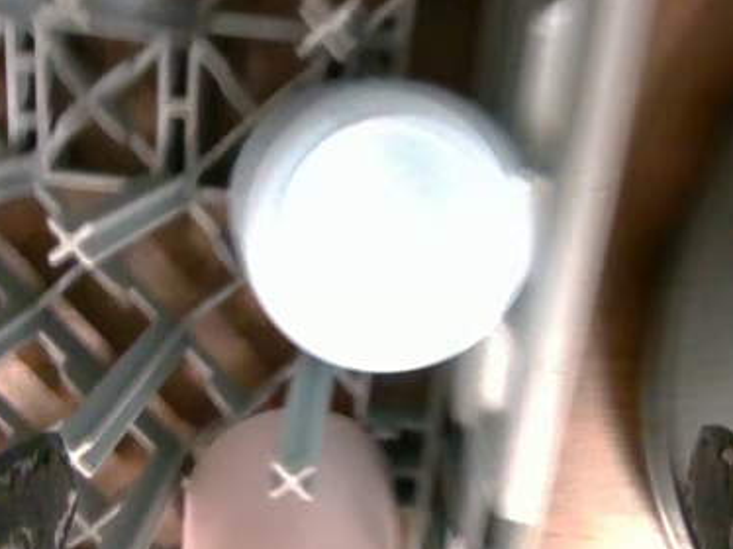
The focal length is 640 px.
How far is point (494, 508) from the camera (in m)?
0.152
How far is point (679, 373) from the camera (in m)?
0.245
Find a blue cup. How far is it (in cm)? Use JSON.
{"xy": [381, 224], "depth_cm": 12.3}
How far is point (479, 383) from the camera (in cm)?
17.4
